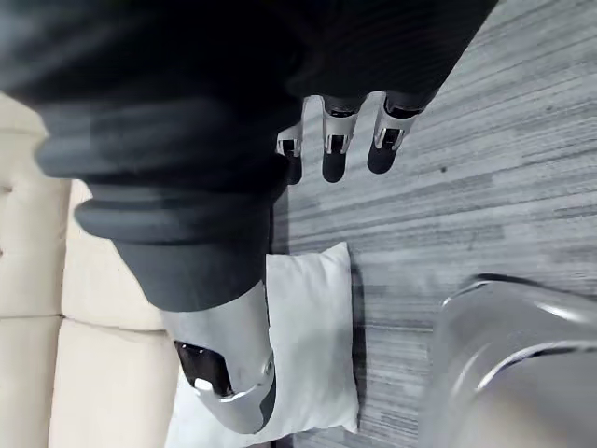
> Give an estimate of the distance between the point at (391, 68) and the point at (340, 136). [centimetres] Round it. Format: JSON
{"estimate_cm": 9}
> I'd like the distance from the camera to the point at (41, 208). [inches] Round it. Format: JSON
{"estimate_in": 32}
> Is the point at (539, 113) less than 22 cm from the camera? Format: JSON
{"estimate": false}
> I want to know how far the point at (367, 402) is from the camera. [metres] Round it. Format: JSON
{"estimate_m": 0.58}
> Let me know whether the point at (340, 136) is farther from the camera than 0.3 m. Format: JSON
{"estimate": false}
